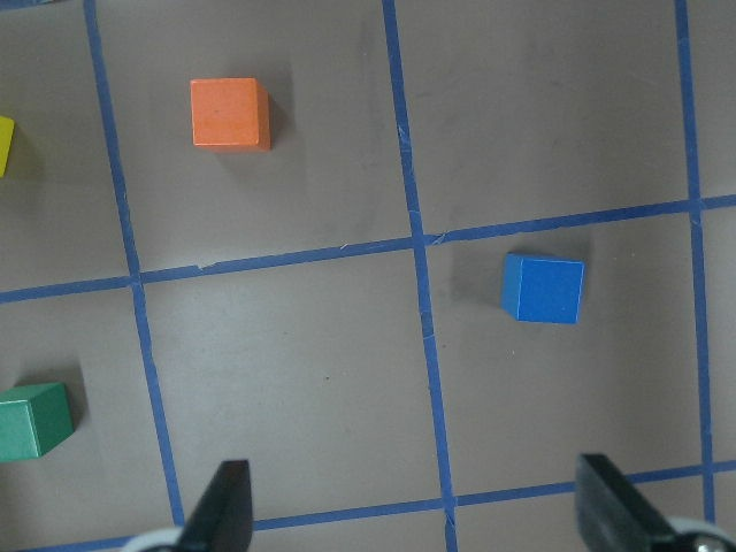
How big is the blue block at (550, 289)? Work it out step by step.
Actual size ≈ 6.1 cm
Opposite edges: (503, 285), (581, 293)
Apparent size = √((581 - 503)² + (293 - 285)²) = 78 px
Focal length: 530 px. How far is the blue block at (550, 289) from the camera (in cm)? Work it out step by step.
Distance from the camera = focal length × actual size / apparent size = 530 × 6.1 / 78 = 41.4 cm
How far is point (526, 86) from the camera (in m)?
0.44
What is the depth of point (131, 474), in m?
0.48
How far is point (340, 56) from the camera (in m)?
0.43
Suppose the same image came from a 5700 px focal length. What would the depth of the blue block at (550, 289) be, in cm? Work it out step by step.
Distance from the camera = focal length × actual size / apparent size = 5700 × 6.1 / 78 = 445.8 cm
